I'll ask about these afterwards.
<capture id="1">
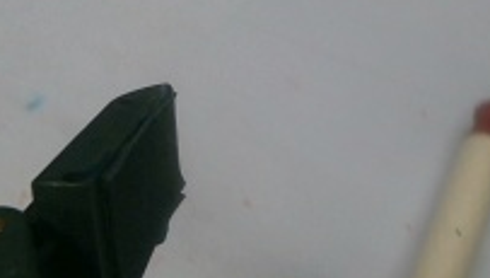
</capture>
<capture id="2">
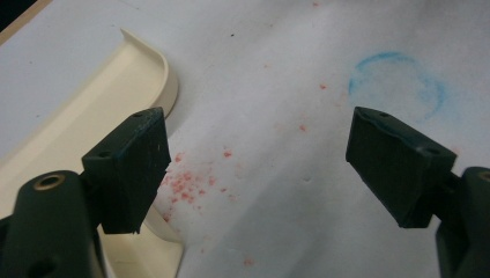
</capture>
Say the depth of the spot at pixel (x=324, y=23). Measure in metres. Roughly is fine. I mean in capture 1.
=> About 0.33 meters.
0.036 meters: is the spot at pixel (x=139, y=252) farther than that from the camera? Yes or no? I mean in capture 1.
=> Yes.
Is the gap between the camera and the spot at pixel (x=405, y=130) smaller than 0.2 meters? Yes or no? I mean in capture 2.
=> Yes.
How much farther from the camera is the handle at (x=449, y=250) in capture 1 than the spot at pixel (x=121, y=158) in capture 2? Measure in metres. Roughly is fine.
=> 0.15 meters.
